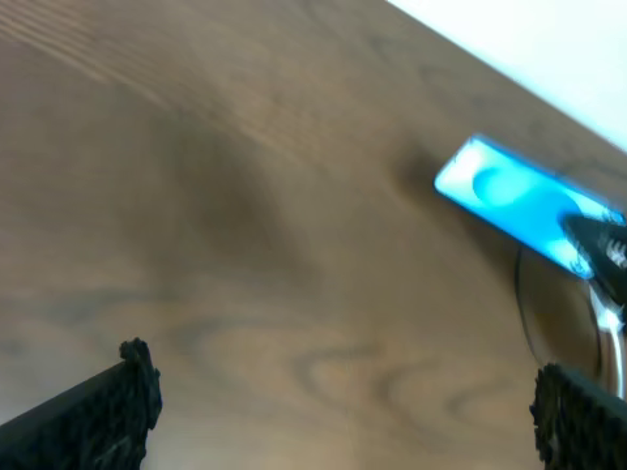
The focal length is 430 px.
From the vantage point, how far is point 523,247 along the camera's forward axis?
59.6 cm

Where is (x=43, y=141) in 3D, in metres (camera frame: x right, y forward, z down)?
(-0.233, 0.387, -0.081)

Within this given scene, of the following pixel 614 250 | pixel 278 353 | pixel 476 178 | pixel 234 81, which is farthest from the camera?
pixel 234 81

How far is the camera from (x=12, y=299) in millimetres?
344

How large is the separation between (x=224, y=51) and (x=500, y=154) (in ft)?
1.069

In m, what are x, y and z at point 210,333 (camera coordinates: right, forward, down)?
(-0.092, 0.392, 0.089)

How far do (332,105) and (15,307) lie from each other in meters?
0.384

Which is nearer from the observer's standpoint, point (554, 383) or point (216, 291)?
point (554, 383)

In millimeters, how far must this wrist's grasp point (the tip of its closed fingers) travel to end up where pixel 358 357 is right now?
360

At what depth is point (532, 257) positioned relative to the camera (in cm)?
59.6

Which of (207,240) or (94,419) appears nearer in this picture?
(94,419)

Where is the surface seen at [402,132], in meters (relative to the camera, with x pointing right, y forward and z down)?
(0.122, 0.568, -0.139)

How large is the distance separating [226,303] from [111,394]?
1.074 ft

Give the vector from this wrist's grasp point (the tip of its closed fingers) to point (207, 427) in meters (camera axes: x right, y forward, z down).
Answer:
(-0.097, 0.272, 0.129)

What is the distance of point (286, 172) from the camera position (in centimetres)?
47.5

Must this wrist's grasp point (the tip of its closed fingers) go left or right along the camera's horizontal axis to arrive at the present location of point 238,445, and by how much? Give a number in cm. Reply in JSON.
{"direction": "left", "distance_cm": 7.1}

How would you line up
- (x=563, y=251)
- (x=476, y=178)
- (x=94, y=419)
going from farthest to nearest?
(x=476, y=178), (x=563, y=251), (x=94, y=419)

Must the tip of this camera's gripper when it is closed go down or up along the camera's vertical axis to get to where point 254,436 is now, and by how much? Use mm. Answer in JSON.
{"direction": "down", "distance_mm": 144}

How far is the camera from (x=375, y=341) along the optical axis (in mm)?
455

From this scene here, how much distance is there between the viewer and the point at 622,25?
611 millimetres

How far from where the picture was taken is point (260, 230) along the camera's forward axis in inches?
17.41

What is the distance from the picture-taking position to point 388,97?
0.576 m

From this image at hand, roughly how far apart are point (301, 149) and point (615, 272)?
334 mm

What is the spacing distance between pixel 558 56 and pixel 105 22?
0.672m

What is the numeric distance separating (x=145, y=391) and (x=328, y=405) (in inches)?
13.55

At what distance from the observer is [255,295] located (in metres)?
0.419

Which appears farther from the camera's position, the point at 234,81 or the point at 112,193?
the point at 234,81
